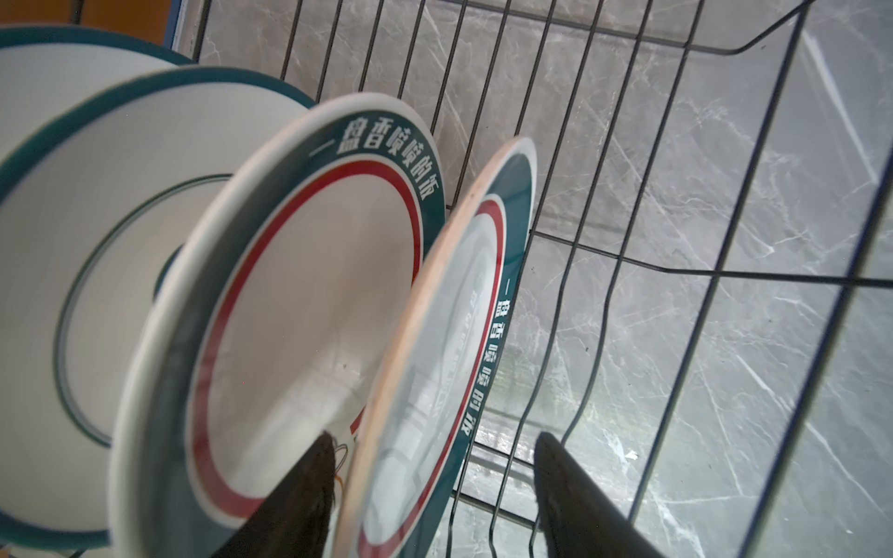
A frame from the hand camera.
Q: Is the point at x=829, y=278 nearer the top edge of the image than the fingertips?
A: Yes.
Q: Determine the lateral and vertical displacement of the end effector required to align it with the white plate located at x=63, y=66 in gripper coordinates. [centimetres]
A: You'd move 12.9 centimetres to the left and 10.0 centimetres up.
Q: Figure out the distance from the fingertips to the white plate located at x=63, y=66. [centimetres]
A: Around 17.7 centimetres, I'd say.
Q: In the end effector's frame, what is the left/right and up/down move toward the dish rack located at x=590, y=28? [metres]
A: Aligning the claw with the dish rack located at x=590, y=28 in the gripper's own frame takes 0.105 metres to the right and 0.130 metres up.
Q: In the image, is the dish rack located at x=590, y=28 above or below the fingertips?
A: In the image, the dish rack located at x=590, y=28 is above the fingertips.
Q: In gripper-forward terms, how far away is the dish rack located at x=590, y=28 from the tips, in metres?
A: That'd be 0.187 metres.
